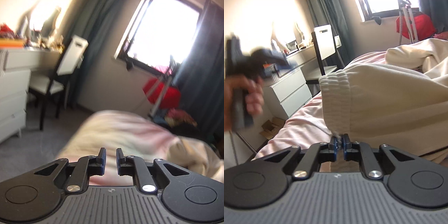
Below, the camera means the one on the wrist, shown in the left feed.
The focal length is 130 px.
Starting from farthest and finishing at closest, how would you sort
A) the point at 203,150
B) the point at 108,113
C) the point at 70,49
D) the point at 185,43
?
the point at 185,43, the point at 70,49, the point at 108,113, the point at 203,150

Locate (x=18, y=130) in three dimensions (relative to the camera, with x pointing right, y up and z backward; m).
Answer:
(-0.837, -0.149, -0.925)

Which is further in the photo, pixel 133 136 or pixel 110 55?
pixel 110 55

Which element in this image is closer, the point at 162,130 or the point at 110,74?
the point at 162,130

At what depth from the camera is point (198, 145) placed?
0.423 metres

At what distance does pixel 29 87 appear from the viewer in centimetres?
100.0

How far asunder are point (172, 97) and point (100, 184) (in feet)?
3.976

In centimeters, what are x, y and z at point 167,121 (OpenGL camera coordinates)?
(61.4, -9.5, -134.0)

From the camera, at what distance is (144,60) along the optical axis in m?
1.571

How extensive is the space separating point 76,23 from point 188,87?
1699 mm

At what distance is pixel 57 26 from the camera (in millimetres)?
1196

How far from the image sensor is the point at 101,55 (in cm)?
161.5

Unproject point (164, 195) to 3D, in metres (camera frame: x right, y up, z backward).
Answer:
(0.026, -0.041, -0.050)

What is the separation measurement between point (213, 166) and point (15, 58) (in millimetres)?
1172

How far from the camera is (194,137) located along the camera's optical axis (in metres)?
1.038

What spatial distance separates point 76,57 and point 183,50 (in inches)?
52.91

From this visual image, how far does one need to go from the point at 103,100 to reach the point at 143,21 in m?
1.278

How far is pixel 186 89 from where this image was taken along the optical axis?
1.391 meters

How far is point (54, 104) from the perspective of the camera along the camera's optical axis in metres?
1.666

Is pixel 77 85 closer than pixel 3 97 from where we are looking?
No

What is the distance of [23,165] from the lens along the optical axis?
29.37 inches

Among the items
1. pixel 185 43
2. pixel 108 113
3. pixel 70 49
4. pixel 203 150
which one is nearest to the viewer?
pixel 203 150

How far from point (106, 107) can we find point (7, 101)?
1.297m
